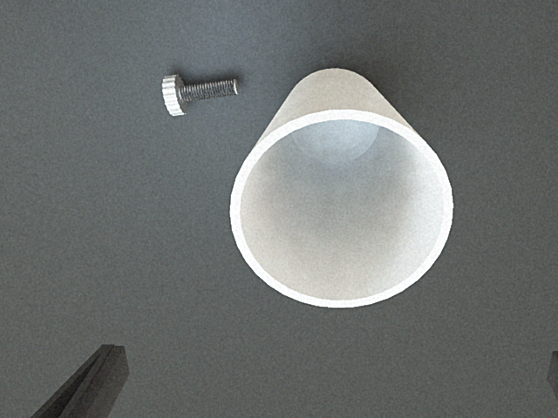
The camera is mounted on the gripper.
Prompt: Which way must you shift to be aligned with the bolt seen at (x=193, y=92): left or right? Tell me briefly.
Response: Left for the bolt seen at (x=193, y=92).

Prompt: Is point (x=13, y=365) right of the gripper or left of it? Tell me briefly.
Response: Left!

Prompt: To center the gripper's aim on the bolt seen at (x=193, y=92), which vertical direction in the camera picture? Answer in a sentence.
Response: Shift up.

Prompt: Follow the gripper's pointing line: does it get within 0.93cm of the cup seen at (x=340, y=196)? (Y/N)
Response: N

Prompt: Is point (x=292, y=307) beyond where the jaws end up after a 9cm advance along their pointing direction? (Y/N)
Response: Y

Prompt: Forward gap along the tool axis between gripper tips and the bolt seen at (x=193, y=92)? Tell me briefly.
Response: 16.4cm more.

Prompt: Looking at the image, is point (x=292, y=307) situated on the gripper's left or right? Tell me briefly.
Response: left

